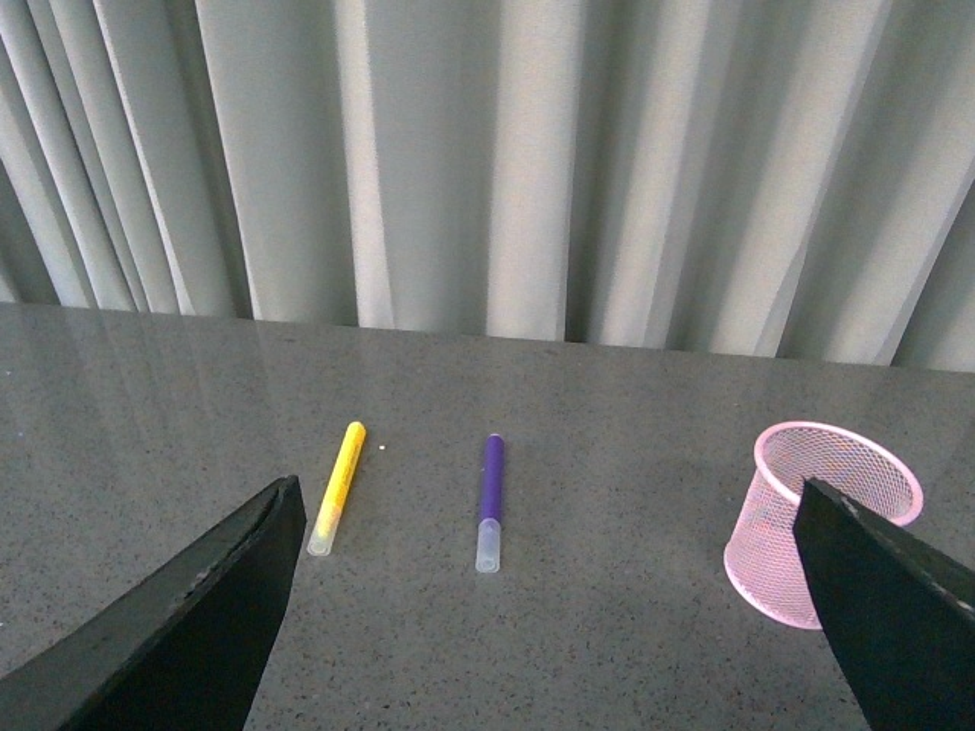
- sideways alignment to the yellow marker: 12 cm to the left
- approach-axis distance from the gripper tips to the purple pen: 26 cm
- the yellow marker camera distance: 44 cm
